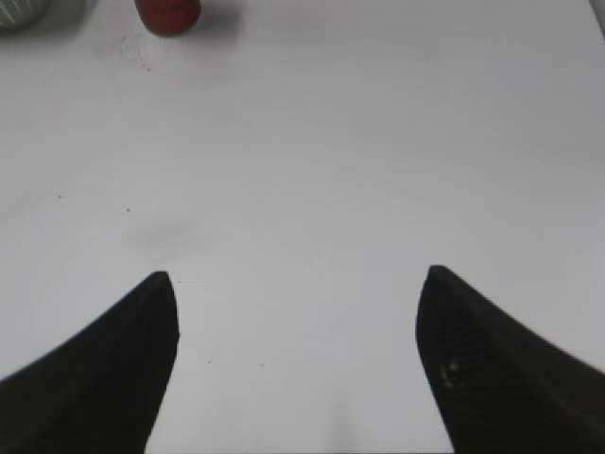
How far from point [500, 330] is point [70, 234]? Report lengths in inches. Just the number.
12.4
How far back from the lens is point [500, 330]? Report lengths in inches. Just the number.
3.4
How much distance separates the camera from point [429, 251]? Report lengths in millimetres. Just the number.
326
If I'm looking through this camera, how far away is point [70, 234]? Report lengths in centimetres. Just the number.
32.9
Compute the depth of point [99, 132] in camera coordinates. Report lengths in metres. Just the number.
0.367
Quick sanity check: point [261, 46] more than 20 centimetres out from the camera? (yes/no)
Yes
